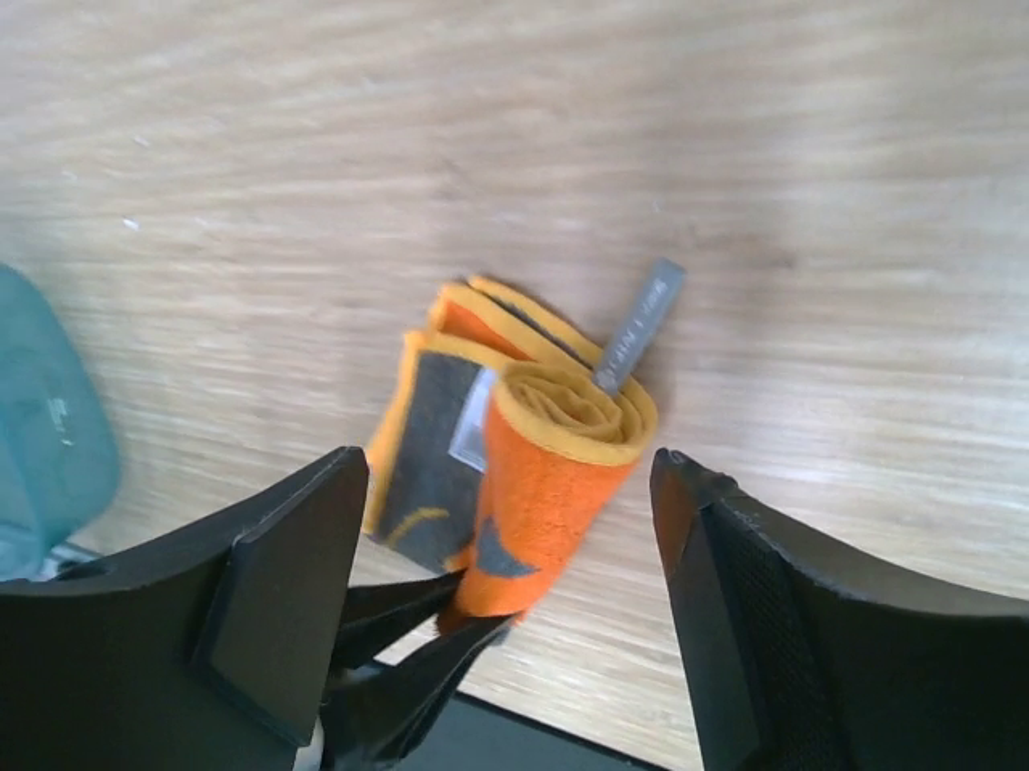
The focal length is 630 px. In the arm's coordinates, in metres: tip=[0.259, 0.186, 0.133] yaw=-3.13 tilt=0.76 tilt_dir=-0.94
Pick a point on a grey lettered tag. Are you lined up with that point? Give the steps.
Grey lettered tag: pixel (637, 330)
Where the gripper would land, going straight down: (657, 358)
Gap right in the image ~ -0.008 m
Gap up in the image ~ 0.011 m
Image right, in the arm's axes = (cos(yaw), sin(yaw)) = (cos(-3.13), sin(-3.13)) = (-1.000, -0.012)
Image up, in the arm's axes = (-sin(yaw), cos(yaw)) = (0.012, -1.000)
Move = gap right * image right + gap up * image up = -0.008 * (-1.000, -0.012) + 0.011 * (0.012, -1.000) = (0.008, -0.011) m
Goal = tip + move = (0.259, 0.186) + (0.008, -0.011) = (0.267, 0.175) m
Length of the move = sqrt(0.008**2 + (-0.011)**2) = 0.014 m
Lined up (within 0.02 m)? 0.014 < 0.02, so yes
